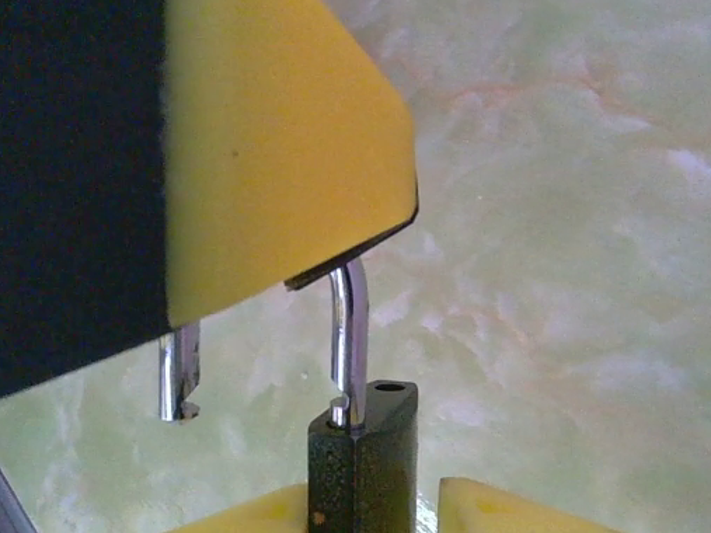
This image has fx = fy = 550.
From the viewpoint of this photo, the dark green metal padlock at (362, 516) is 7.1 cm away.
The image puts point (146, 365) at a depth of 23.1 cm.
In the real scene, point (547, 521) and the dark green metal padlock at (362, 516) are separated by 2.5 cm, point to point.
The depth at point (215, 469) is 20.1 cm.
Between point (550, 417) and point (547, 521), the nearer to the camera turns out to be point (547, 521).
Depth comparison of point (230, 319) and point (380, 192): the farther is point (230, 319).
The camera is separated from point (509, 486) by 14.6 cm.
